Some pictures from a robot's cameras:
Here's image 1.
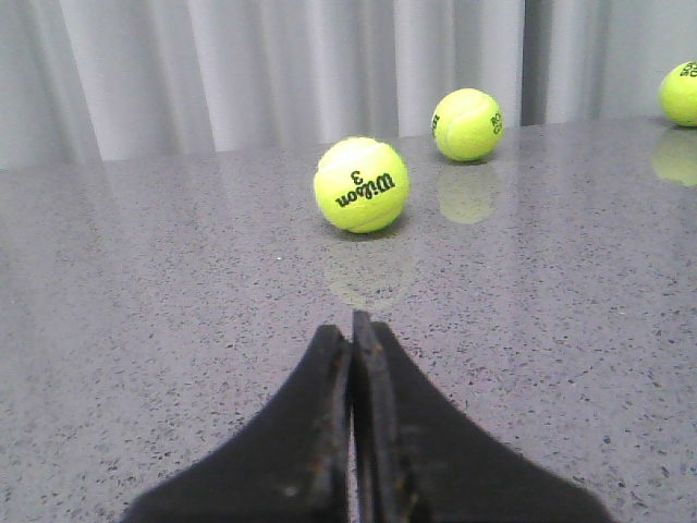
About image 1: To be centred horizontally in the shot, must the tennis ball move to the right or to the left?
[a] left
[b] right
a
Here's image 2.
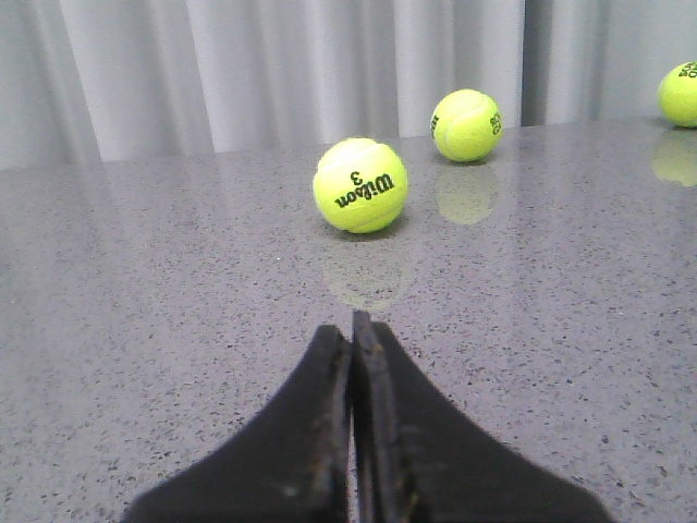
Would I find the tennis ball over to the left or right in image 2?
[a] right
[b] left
a
